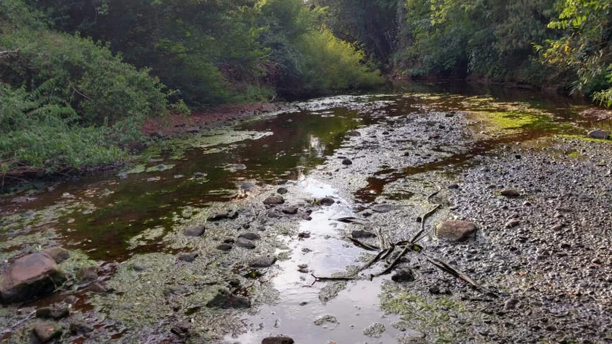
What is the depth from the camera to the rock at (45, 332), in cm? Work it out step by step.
Opposite edges: (32, 331), (62, 331)
Actual size across the line of sight ≈ 17.9 cm
Size in the image = 62 − 32 = 30 px
Focal length ≈ 470 px
Depth = focal length × actual size / size in the image = 470 × 17.9 / 30 = 280.4 cm
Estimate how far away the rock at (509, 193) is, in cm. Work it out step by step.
Opposite edges: (499, 193), (519, 193)
Actual size across the line of sight ≈ 20.7 cm
Size in the image = 519 − 499 = 20 px
Depth = focal length × actual size / size in the image = 470 × 20.7 / 20 = 486.4 cm
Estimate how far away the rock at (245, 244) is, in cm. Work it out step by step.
Opposite edges: (235, 241), (255, 246)
Actual size across the line of sight ≈ 17.6 cm
Size in the image = √((255 − 235)² + (246 − 241)²) = 21 px
Depth = focal length × actual size / size in the image = 470 × 17.6 / 21 = 393.9 cm
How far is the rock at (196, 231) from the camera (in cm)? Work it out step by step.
Opposite edges: (184, 234), (205, 229)
Actual size across the line of sight ≈ 20.7 cm
Size in the image = √((205 − 184)² + (234 − 229)²) = 22 px
Depth = focal length × actual size / size in the image = 470 × 20.7 / 22 = 442.2 cm
